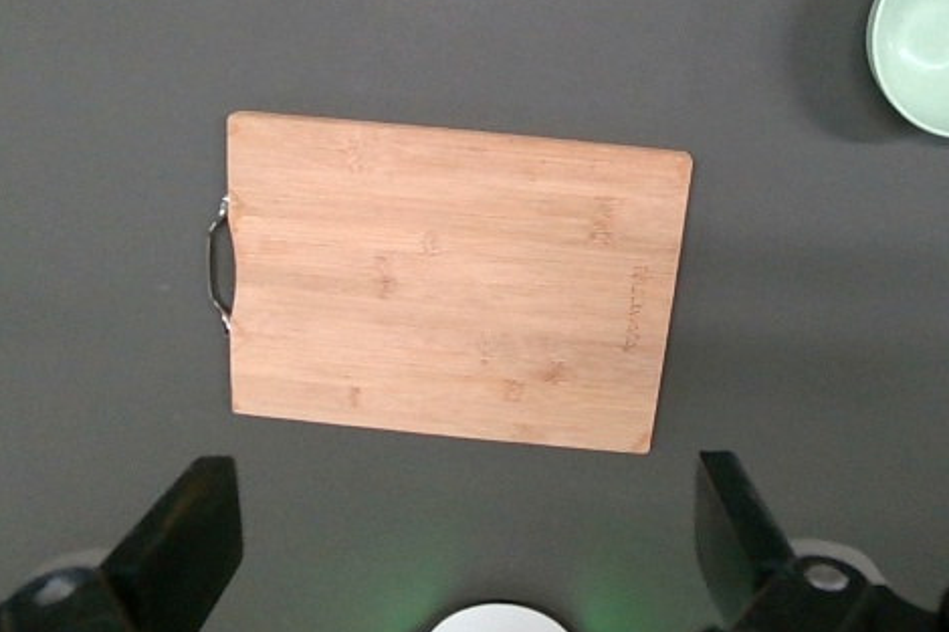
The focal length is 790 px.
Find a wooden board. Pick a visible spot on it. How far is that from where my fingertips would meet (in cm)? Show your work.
Where the fingertips would meet: pixel (469, 504), depth ≈ 16.4 cm
Wooden board: pixel (447, 281), depth ≈ 57.9 cm
Forward = object depth − fingertip depth = 57.9 − 16.4 = 41.5 cm
Right of the fingertips ≈ -4.3 cm
Down from the fingertips ≈ -0.8 cm
Distance = √(forward² + right² + down²) = √(41.5² + (-4.3)² + (-0.8)²) = 41.7 cm
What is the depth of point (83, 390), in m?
0.62
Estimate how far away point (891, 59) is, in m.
0.53
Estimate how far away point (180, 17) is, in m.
0.55
